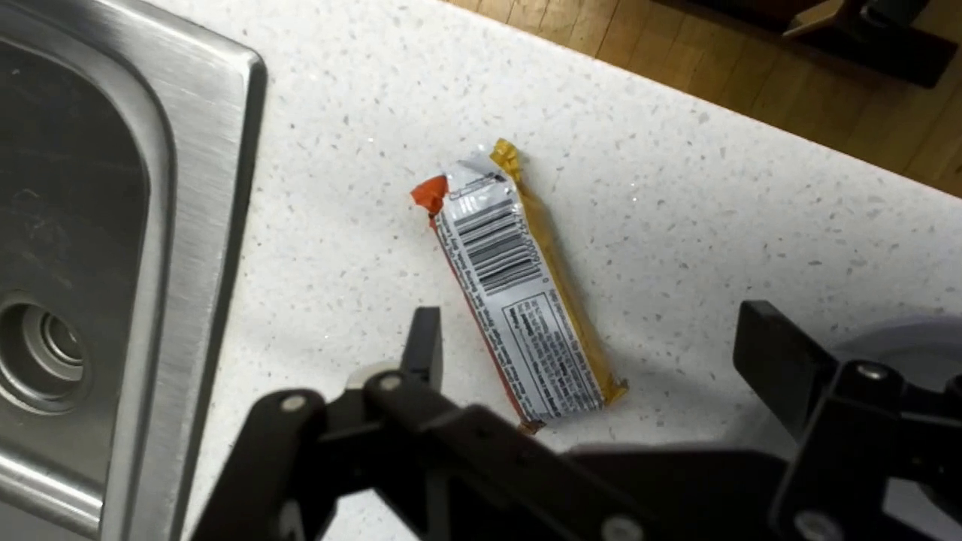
wondering how long the orange snack-bar packet is
=> around 11.1 centimeters
Width across the orange snack-bar packet, please.
=> around 3.9 centimeters
how far away is the orange snack-bar packet from the camera in this shot
=> around 20.2 centimeters
